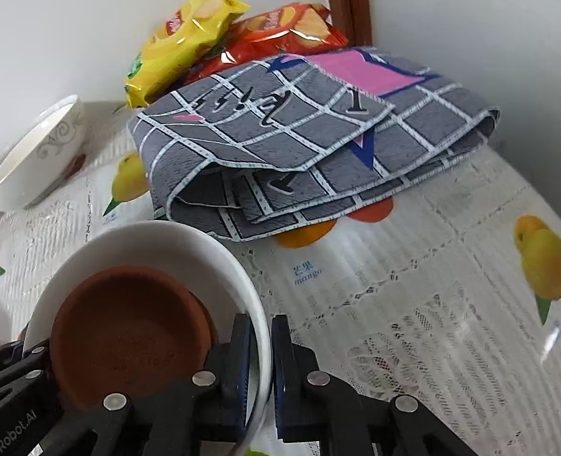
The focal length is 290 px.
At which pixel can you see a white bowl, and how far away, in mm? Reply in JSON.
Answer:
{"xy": [144, 236], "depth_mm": 124}

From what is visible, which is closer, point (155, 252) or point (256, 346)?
point (256, 346)

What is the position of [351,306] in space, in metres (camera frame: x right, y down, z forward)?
(0.038, 0.041, 0.143)

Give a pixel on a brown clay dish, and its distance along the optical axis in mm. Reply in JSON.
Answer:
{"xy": [125, 329], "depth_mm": 114}

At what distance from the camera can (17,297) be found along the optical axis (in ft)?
0.60

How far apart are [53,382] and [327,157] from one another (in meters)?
0.20

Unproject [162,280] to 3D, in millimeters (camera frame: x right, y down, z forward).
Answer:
(-51, 22, 114)

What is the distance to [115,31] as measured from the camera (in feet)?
0.98

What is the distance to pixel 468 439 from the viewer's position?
8.9 cm

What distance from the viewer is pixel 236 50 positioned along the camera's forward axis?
28.6cm

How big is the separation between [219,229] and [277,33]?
0.25 m

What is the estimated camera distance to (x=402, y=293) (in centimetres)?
14.2

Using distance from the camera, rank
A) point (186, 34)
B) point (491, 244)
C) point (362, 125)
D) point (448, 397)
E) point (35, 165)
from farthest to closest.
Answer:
point (186, 34)
point (35, 165)
point (362, 125)
point (491, 244)
point (448, 397)

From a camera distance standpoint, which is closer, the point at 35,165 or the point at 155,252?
the point at 155,252

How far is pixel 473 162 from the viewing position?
0.19 meters

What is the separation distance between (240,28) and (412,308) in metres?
0.35

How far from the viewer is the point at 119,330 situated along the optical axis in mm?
113

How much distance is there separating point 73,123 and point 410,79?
35.3cm

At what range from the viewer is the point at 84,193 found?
24.4 centimetres
